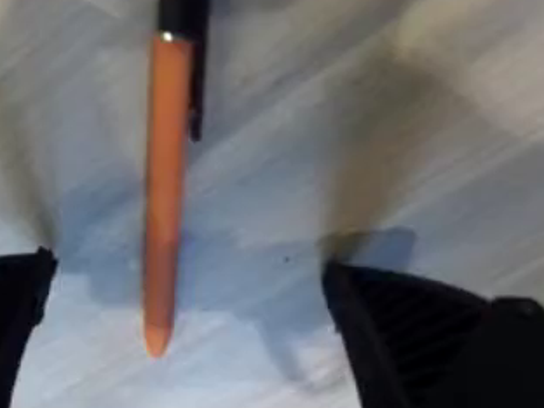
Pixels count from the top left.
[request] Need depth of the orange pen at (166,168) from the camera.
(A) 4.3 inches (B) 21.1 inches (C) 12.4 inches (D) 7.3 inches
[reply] (D) 7.3 inches
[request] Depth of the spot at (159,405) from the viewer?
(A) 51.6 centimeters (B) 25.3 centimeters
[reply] (B) 25.3 centimeters
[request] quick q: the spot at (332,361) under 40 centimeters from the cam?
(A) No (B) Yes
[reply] (B) Yes
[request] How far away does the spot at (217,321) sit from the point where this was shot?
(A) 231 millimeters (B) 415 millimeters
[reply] (A) 231 millimeters
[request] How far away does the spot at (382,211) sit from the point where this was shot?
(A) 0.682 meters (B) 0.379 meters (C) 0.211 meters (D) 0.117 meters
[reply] (C) 0.211 meters
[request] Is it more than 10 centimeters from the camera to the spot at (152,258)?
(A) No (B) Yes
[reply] (B) Yes
